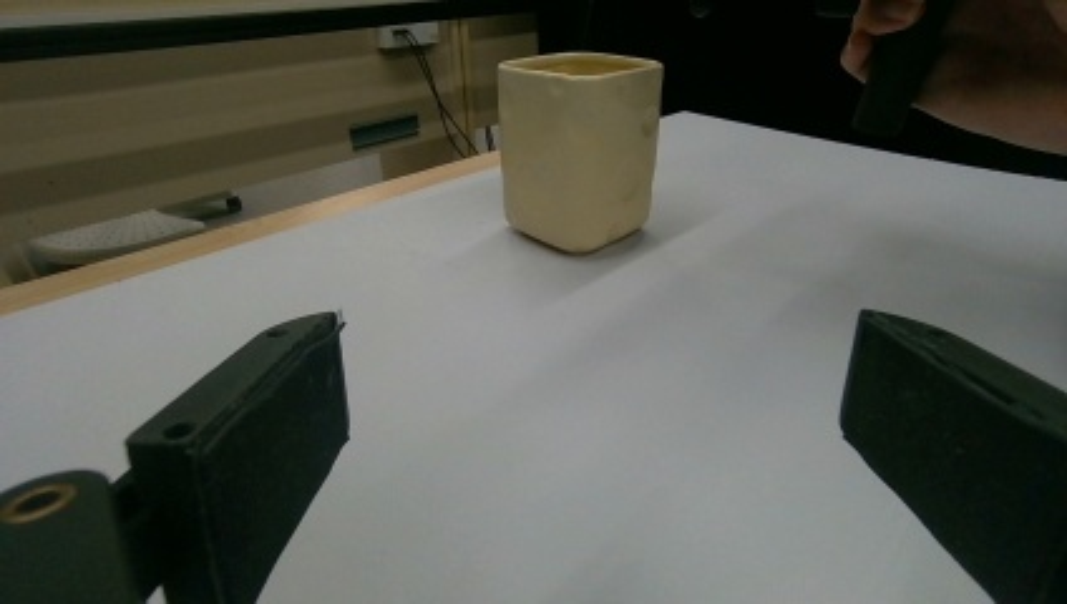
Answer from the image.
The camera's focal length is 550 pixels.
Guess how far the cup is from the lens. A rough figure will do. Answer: 294mm.
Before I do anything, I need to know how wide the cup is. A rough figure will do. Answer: 96mm.
